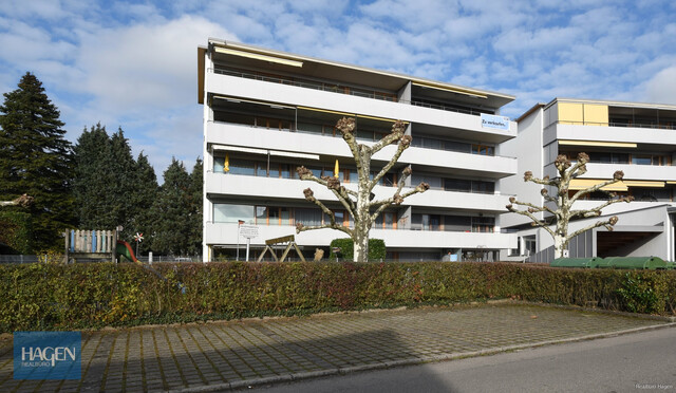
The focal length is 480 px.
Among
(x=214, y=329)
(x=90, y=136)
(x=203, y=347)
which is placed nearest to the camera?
(x=203, y=347)

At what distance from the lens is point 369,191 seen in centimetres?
1468

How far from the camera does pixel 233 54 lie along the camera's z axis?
3084 centimetres

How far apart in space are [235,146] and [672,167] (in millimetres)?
38888

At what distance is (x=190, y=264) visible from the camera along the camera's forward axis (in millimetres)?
10938

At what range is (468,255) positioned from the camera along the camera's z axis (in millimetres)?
38062

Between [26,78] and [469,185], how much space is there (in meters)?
38.8

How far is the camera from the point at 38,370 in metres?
6.85

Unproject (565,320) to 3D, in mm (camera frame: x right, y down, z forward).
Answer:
(5556, 3030, 11742)

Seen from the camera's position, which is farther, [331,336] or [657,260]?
[657,260]

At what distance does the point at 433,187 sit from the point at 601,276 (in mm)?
24816

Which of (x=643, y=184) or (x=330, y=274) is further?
(x=643, y=184)

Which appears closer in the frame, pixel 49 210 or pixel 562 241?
pixel 562 241

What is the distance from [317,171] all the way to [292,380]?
28311 millimetres

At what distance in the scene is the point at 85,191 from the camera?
51.0 metres

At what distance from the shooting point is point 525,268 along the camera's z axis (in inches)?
628

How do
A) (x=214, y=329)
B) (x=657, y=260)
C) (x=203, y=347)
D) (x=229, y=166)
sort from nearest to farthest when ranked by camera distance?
(x=203, y=347) < (x=214, y=329) < (x=657, y=260) < (x=229, y=166)

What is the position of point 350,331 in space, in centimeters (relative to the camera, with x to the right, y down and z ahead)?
(26, 283, 1011)

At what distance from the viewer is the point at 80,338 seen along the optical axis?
909cm

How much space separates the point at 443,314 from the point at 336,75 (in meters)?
25.7

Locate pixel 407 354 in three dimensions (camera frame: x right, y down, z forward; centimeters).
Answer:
(113, 259, 788)

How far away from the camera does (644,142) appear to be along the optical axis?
4300cm

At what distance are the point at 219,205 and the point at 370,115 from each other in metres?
12.3
